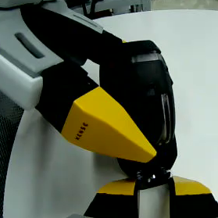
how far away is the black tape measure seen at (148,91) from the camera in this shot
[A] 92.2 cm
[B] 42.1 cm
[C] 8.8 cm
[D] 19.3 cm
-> [C]
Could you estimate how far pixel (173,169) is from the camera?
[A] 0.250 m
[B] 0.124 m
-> [B]
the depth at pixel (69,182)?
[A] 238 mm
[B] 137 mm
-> [B]
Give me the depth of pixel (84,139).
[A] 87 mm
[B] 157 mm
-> [A]
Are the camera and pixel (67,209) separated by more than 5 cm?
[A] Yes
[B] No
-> [A]
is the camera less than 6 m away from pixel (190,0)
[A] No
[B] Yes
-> [B]
